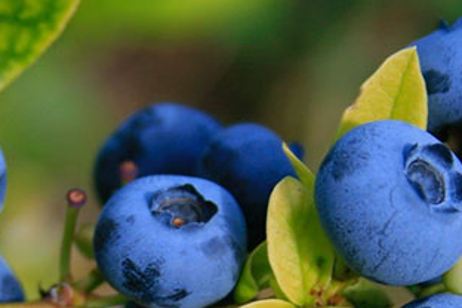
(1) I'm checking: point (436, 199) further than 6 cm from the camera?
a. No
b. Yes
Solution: b
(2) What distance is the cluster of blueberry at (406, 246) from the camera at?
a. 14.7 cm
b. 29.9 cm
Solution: a
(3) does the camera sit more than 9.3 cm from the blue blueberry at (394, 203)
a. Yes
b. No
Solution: a
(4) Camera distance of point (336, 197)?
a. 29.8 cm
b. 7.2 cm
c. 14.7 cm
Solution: c
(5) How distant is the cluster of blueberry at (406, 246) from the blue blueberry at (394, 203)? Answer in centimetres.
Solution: 0.4 cm
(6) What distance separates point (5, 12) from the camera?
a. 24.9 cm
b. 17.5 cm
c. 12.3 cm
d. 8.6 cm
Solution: b
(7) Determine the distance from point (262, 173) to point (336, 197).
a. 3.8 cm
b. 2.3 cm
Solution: b
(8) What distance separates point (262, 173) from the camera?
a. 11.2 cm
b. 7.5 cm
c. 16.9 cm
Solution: c
